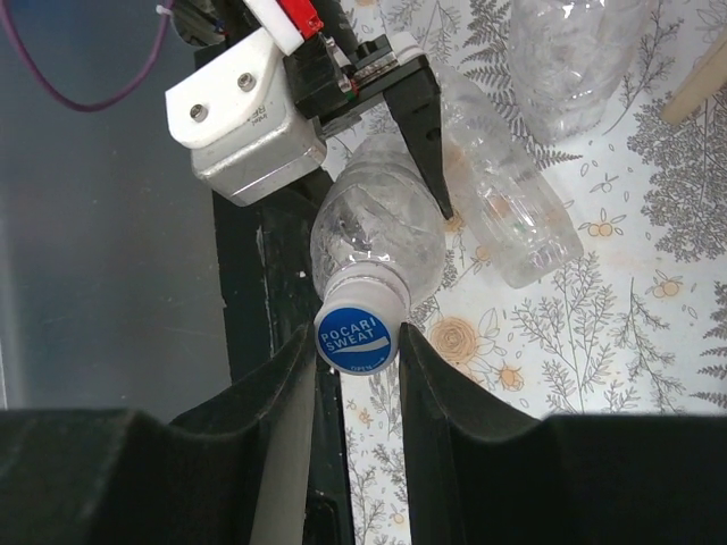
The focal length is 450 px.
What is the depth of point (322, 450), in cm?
43.3
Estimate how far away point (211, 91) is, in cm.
14.7
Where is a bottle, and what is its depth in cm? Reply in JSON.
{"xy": [377, 237], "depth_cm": 17.8}
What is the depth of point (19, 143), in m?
0.569
